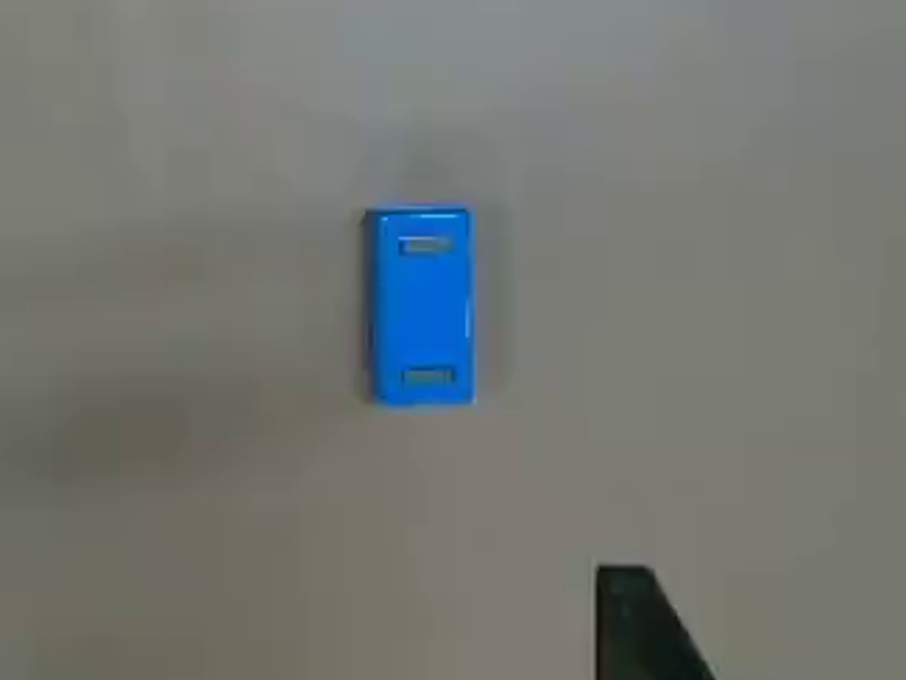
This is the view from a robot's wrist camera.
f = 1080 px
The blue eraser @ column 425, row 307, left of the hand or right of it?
right

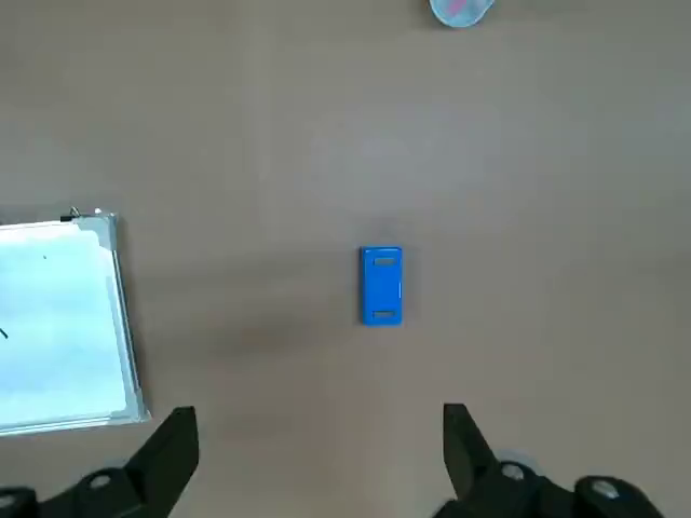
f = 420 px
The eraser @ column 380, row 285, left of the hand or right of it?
right

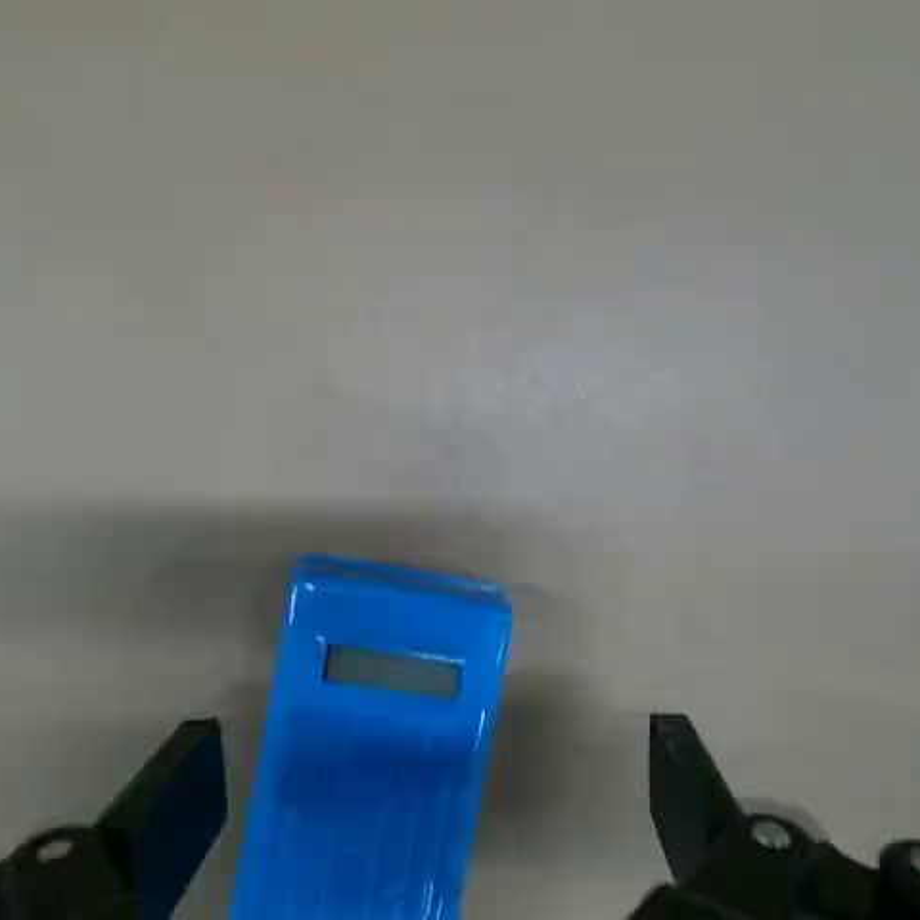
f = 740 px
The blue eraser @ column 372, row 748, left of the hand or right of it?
left

